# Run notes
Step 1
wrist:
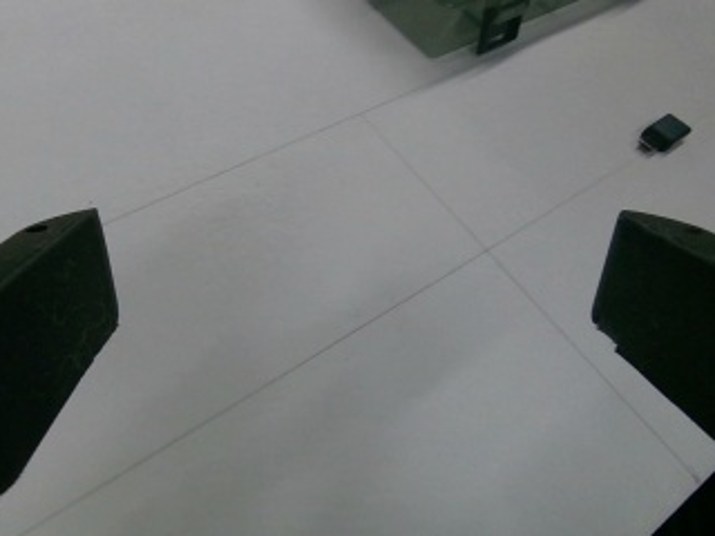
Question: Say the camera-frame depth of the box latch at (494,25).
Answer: 25.5 centimetres.

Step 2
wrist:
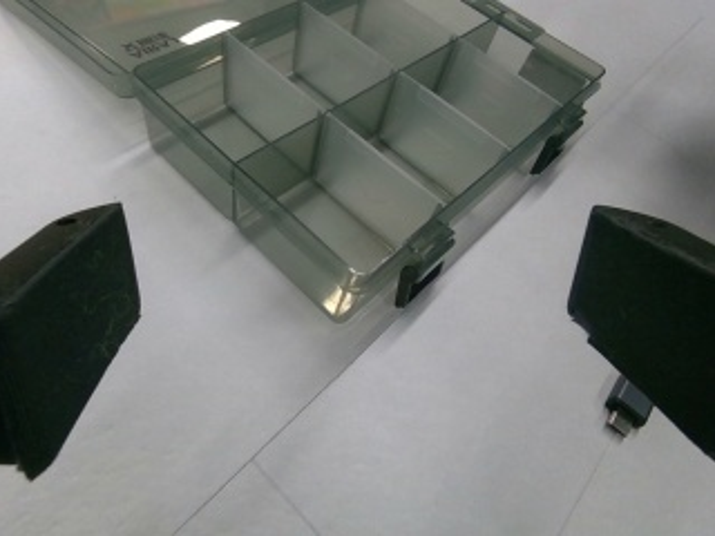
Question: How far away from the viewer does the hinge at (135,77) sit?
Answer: 18.7 centimetres.

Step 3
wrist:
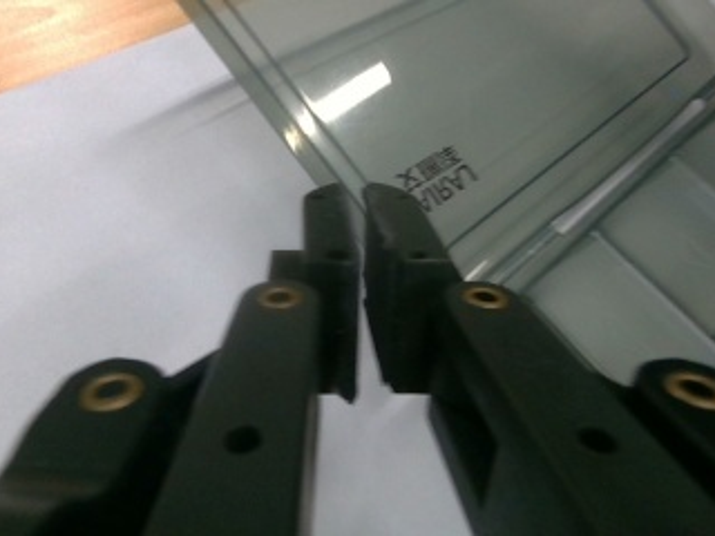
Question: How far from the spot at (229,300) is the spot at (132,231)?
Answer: 4.0 centimetres.

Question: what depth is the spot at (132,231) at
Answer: 15.4 centimetres.

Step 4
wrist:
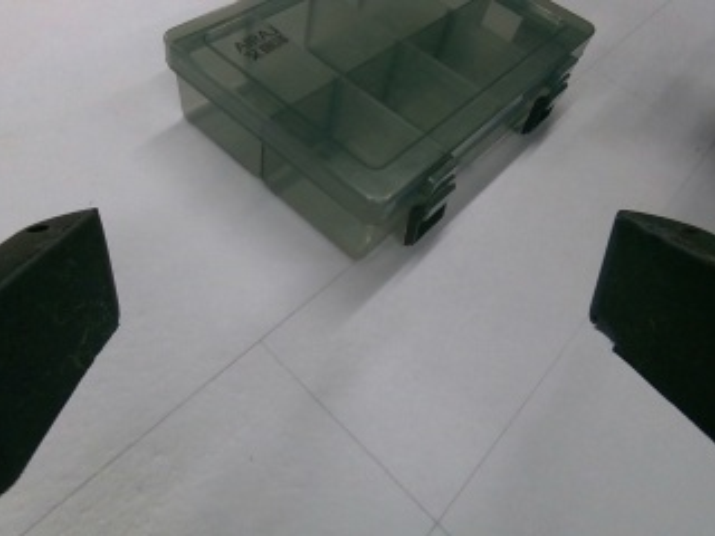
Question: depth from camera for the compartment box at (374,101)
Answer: 22.4 centimetres.

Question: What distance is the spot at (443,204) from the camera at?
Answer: 23.8 centimetres.

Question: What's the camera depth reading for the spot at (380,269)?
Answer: 22.5 centimetres.

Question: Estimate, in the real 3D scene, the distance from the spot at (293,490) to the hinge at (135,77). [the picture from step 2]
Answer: 16.6 centimetres.

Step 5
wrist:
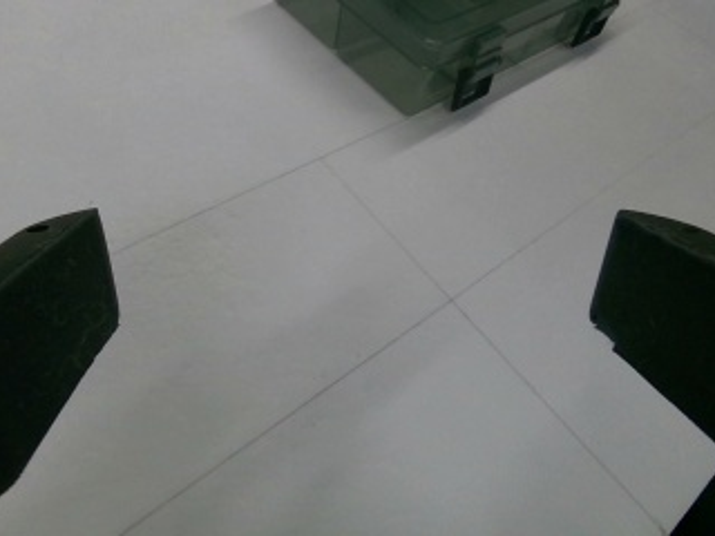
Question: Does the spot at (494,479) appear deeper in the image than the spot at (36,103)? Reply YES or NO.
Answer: NO.

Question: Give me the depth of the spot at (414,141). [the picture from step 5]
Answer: 25.5 centimetres.

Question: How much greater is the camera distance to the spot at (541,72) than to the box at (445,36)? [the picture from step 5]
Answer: 7.5 centimetres.

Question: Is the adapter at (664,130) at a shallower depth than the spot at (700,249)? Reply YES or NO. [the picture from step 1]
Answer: NO.

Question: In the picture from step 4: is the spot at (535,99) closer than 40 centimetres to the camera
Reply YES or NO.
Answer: YES.

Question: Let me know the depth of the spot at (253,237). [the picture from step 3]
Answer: 16.4 centimetres.

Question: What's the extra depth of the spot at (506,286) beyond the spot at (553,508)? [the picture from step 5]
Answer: 4.6 centimetres.

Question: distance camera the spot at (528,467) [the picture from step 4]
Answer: 18.9 centimetres.

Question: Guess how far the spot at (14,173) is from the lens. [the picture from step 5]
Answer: 19.9 centimetres.

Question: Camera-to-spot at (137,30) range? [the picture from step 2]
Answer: 26.3 centimetres.

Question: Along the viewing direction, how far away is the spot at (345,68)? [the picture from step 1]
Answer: 25.8 centimetres.

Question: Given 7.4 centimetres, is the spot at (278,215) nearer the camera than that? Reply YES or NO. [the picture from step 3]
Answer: NO.

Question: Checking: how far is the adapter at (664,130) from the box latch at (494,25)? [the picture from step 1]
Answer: 9.9 centimetres.

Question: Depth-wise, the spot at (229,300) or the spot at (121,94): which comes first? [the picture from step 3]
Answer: The spot at (229,300).

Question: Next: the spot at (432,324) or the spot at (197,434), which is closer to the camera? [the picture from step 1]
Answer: The spot at (197,434).

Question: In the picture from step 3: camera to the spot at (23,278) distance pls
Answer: 13.9 centimetres.

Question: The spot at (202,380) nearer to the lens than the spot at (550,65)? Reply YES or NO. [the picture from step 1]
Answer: YES.

